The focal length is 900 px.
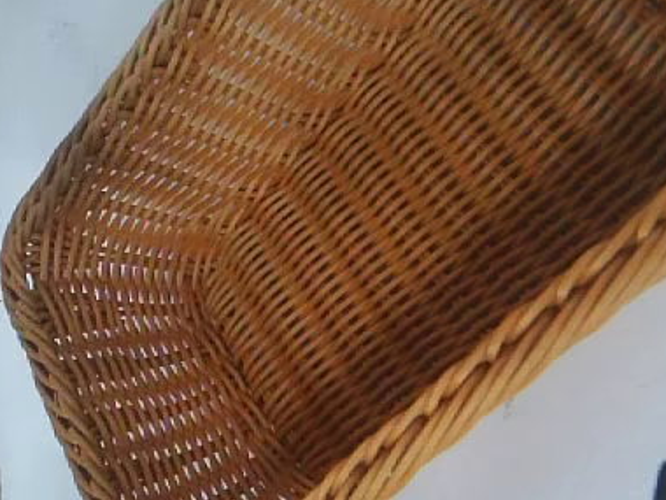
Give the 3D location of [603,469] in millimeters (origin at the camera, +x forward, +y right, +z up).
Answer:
(284, 86, -69)

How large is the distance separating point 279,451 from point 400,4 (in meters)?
0.176

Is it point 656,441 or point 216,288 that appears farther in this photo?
point 216,288

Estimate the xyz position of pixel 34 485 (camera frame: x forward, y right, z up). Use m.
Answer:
(0.462, -0.154, -0.122)

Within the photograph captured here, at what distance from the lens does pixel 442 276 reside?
0.321 m

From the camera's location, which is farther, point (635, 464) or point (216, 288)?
point (216, 288)

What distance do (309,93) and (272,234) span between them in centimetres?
6.1

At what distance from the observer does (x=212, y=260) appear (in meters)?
0.389

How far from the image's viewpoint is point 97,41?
0.468 meters

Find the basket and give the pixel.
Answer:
[461, 392]

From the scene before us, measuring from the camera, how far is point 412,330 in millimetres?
326

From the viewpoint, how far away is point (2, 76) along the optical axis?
1.693 ft

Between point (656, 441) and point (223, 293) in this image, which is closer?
point (656, 441)

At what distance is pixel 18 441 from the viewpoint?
474 millimetres

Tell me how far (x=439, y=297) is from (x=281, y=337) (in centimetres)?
7.4

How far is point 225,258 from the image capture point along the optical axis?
1.267 feet

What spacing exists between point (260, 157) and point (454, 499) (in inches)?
5.98

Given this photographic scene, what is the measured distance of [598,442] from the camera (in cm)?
28.6
